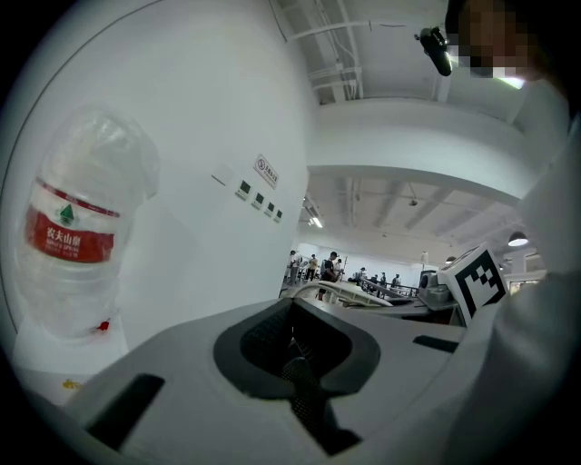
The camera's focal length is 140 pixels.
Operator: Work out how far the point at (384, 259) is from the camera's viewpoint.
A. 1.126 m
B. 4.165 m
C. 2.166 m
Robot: B. 4.165 m
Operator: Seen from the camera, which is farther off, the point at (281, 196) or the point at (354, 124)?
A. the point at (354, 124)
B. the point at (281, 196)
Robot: A. the point at (354, 124)
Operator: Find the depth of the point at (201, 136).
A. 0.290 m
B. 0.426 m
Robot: B. 0.426 m
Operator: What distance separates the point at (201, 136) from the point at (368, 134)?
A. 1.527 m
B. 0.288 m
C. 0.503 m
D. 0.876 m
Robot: A. 1.527 m
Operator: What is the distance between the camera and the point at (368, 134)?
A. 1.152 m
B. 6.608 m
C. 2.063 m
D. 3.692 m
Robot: A. 1.152 m
